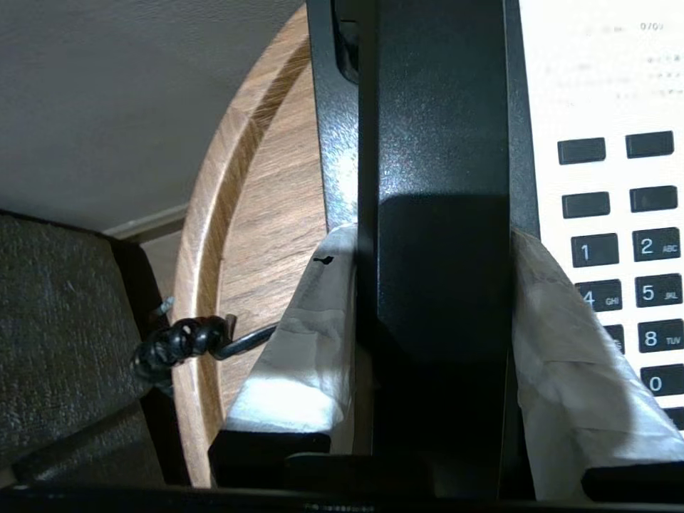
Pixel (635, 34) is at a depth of 0.135 m.
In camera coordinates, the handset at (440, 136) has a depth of 0.111 m.
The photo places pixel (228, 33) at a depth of 0.368 m.
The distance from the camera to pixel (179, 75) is 0.407 m.
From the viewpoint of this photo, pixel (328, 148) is 0.149 m away.
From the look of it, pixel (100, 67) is 0.368 m from the camera.
